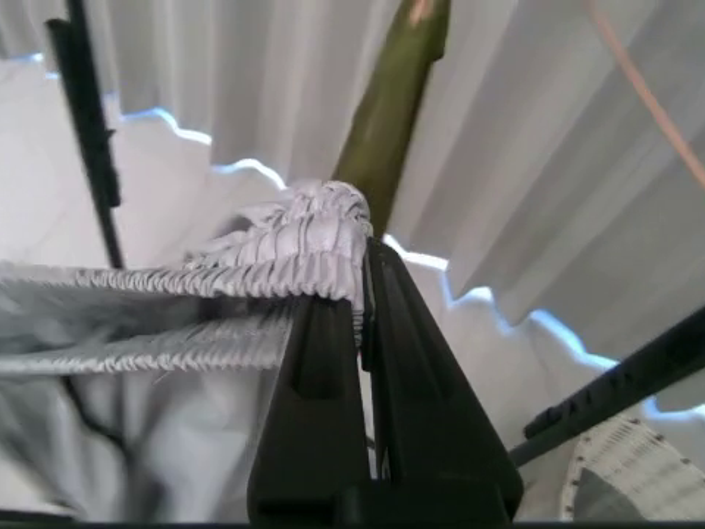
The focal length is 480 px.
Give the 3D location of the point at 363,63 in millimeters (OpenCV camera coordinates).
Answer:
(24, -459, 1090)

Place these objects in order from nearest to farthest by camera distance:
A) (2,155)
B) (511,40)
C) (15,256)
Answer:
(511,40) < (15,256) < (2,155)

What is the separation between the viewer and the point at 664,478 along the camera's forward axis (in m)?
0.73

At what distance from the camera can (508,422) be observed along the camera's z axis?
1152mm

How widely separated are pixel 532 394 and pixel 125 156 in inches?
52.27

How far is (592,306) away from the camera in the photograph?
48.30 inches

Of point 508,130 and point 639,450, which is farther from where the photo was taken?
point 508,130

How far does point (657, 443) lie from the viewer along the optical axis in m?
0.73

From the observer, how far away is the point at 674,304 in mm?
1114

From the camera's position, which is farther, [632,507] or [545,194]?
[545,194]

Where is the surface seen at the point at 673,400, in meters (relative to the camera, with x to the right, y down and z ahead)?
(0.810, 0.345, 1.260)

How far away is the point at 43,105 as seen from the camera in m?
1.45

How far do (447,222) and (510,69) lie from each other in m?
0.43

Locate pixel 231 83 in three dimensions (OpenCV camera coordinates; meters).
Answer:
(-0.330, -0.493, 1.263)

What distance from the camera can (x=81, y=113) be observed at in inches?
22.67

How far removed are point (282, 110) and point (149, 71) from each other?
1.595ft

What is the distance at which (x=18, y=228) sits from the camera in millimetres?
1153

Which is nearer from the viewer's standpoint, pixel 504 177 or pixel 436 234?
pixel 504 177

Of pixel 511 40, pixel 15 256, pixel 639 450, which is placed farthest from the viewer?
pixel 15 256

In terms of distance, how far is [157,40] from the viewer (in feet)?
4.37

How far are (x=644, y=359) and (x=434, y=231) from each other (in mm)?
853

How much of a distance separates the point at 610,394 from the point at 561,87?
630 millimetres

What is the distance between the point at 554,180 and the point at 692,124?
0.24 m
